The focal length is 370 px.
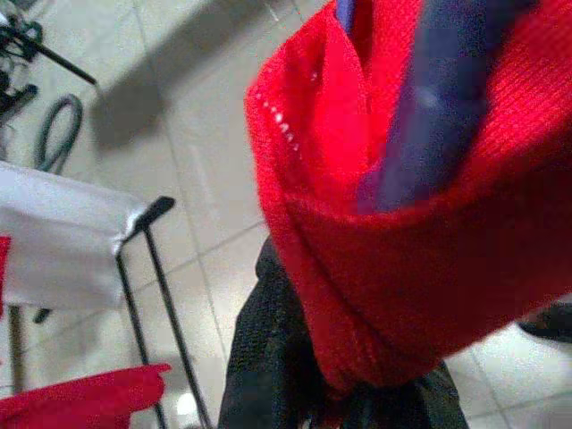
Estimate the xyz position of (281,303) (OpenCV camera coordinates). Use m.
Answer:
(-0.002, 0.015, 0.063)

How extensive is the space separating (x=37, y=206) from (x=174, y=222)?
32.1cm

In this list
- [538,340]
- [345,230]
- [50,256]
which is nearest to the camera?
[345,230]

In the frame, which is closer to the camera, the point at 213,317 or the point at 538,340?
the point at 538,340

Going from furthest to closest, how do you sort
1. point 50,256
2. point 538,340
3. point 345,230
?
point 50,256 > point 538,340 > point 345,230

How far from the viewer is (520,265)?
5.3 cm

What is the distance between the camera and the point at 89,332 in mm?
1059

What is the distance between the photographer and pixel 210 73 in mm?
1052

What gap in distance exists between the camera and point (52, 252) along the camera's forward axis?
0.87m

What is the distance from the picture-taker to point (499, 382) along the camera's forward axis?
2.135 feet

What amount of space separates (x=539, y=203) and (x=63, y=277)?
1.03 m

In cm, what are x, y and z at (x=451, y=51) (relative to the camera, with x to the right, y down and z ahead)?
(1.9, -1.9, 4.2)

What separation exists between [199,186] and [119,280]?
35.4 centimetres

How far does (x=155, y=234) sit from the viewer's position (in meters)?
1.03

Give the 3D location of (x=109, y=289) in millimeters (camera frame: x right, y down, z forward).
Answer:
(-497, 198, 985)

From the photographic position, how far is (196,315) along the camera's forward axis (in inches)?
36.67

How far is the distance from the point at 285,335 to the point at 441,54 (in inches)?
1.84

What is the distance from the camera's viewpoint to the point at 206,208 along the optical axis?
97.6cm

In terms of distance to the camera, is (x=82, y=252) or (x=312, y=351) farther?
(x=82, y=252)

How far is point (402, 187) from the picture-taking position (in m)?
0.05

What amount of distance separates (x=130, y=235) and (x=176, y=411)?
488 millimetres

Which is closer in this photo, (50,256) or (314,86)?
(314,86)

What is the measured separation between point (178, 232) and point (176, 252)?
54 millimetres
